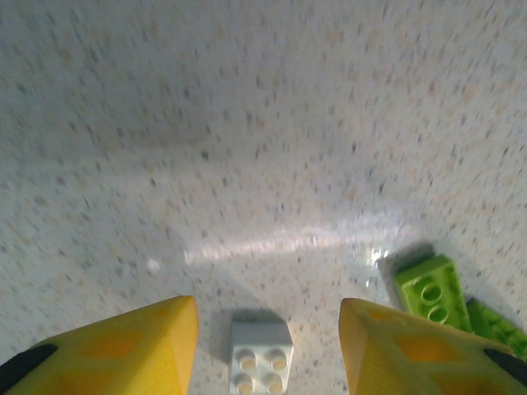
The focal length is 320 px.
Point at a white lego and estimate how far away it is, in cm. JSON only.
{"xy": [260, 345], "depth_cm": 16.6}
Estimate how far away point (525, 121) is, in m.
0.167
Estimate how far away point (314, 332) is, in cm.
18.8
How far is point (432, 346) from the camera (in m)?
0.068
